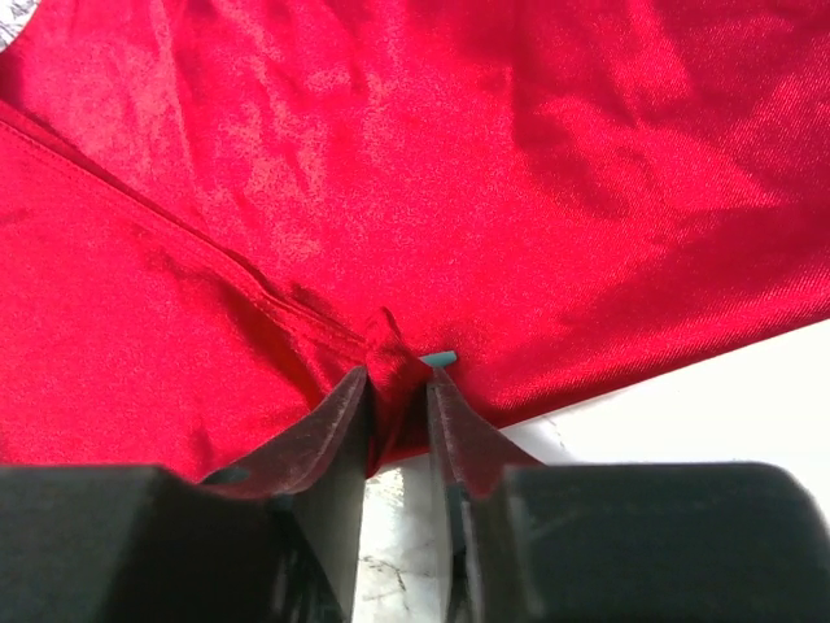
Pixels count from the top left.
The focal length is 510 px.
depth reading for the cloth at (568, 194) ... 14.8cm.
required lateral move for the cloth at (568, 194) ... Right.
